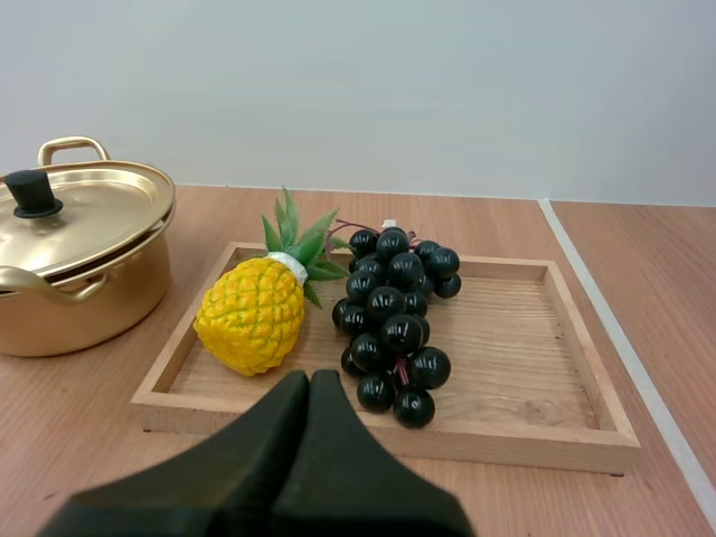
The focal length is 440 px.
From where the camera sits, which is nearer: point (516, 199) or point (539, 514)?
point (539, 514)

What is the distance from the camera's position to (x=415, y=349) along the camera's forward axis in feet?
0.720

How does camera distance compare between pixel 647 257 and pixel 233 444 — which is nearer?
pixel 233 444

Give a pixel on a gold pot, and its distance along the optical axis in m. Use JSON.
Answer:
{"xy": [78, 263], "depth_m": 0.242}

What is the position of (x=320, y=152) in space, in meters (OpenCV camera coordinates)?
(-0.043, -0.126, 0.459)

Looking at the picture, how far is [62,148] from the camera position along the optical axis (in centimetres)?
36.1

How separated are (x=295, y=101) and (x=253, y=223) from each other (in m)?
0.128

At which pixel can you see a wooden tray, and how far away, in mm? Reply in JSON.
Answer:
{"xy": [526, 430], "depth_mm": 218}

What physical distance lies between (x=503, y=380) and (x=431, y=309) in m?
0.073

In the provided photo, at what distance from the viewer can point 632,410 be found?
0.254 metres

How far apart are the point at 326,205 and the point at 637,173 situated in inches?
12.66

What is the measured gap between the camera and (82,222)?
279mm

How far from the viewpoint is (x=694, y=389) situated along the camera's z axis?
0.873 ft

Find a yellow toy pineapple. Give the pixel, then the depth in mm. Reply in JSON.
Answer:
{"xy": [258, 314], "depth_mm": 234}

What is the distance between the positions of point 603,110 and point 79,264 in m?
0.448

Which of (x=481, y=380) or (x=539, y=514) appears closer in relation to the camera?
(x=539, y=514)

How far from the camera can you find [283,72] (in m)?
0.412

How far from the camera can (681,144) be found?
42.2cm

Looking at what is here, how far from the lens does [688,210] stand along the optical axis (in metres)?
0.451

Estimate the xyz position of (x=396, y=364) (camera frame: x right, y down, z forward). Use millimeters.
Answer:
(18, 47, 223)
